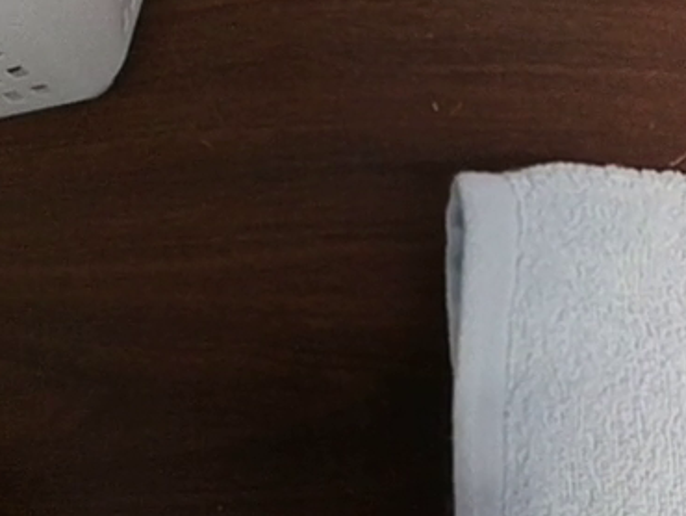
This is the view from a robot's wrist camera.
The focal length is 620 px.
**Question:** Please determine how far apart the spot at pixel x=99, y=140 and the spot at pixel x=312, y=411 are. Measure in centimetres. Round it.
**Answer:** 11

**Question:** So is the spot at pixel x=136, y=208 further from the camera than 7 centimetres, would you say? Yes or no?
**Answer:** Yes

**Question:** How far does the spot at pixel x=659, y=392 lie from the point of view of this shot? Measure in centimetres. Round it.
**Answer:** 13

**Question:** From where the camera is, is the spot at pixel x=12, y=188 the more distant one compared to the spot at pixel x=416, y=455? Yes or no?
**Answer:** Yes

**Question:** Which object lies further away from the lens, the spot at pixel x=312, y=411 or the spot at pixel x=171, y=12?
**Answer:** spot at pixel x=171, y=12

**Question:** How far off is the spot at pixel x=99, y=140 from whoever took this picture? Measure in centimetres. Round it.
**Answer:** 19

